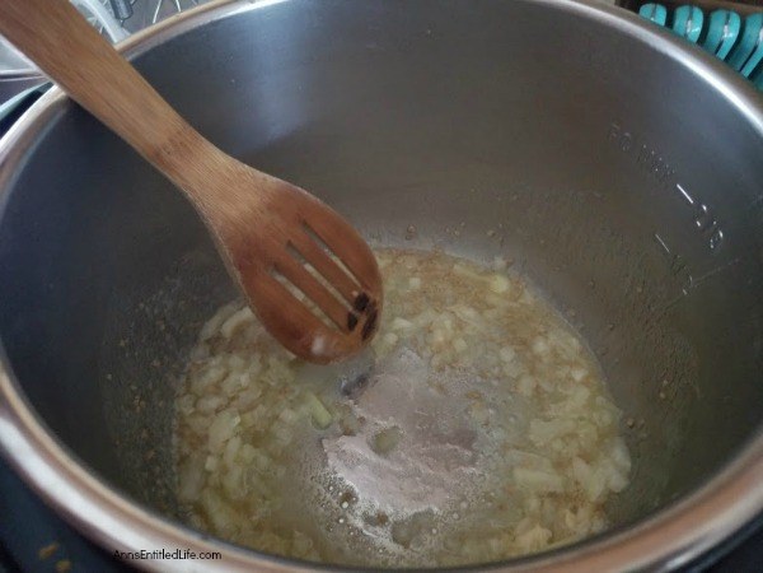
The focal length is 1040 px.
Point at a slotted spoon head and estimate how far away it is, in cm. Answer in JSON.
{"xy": [302, 270], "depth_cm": 37.5}
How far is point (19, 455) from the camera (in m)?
0.27
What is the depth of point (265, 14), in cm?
37.8
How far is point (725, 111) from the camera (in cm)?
34.1
